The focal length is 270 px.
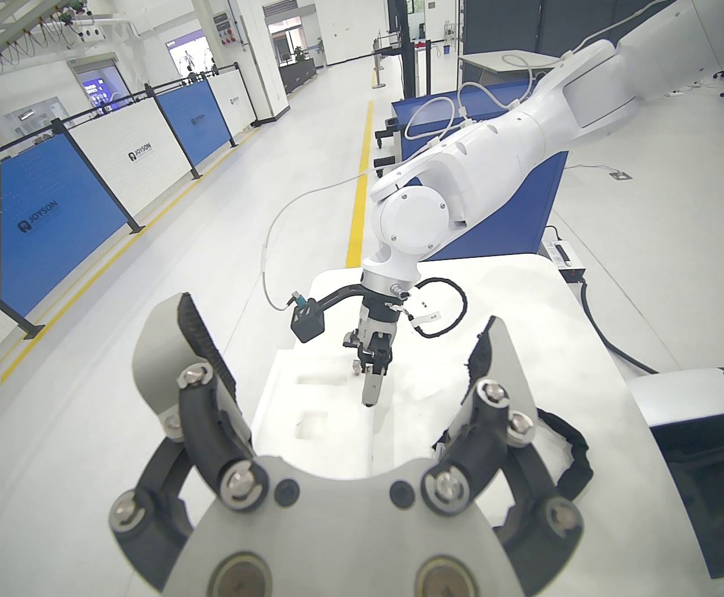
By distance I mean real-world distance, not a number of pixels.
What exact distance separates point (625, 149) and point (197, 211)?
4203 mm

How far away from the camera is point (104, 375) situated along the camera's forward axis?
4.861ft

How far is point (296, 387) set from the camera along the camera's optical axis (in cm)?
49.6

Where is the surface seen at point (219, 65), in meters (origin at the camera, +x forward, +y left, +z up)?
(4.449, 2.219, 4.151)

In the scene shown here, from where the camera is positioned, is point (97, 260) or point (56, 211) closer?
point (56, 211)

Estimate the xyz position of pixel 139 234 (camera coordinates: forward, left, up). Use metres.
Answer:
(2.818, 2.225, 0.735)

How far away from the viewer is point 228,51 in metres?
4.385

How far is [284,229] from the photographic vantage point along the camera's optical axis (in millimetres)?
2243

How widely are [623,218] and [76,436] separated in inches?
131.93

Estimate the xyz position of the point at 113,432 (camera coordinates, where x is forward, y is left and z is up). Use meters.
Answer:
(1.216, 1.109, -0.614)

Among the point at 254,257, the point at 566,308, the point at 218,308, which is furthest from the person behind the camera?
the point at 254,257

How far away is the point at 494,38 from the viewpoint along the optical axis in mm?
2897

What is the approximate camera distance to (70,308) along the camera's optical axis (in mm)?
2092

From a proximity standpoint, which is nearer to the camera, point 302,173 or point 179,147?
point 302,173

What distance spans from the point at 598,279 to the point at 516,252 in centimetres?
50.1

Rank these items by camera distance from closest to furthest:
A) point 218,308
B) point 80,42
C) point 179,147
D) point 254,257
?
1. point 218,308
2. point 254,257
3. point 179,147
4. point 80,42

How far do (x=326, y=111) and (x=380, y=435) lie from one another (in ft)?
19.451

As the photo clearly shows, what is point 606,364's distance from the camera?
44.0 cm

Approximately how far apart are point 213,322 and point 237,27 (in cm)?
539.8

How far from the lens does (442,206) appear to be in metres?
0.293

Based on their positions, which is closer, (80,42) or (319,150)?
(319,150)

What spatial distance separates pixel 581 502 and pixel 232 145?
18.263 ft

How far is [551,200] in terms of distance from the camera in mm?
1085
